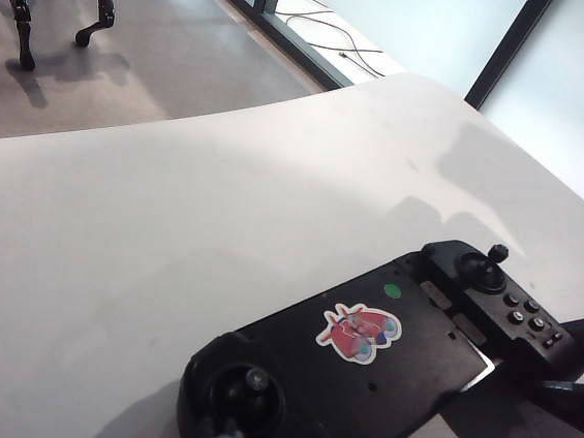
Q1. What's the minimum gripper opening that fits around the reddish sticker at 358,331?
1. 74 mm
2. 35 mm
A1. 2

